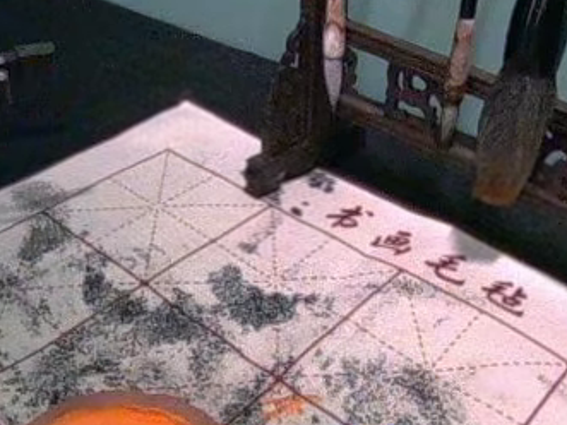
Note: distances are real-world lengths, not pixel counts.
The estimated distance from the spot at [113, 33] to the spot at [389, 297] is four hundred twenty-five millimetres.
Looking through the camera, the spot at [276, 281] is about three hundred sixty-seven millimetres away.
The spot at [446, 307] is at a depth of three hundred forty-three millimetres.
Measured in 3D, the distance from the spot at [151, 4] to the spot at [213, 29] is eighty-six millimetres.
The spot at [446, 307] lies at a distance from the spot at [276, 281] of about ninety-two millimetres.
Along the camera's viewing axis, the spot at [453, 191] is four hundred twenty-nine millimetres out.
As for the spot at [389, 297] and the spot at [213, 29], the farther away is the spot at [213, 29].
